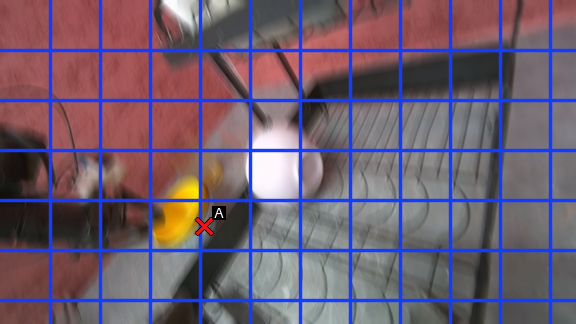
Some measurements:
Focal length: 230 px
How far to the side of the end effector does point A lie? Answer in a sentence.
The horizontal offset in the image from the tool tip to point A is 153 mm to the left.
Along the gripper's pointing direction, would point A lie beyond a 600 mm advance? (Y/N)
N.
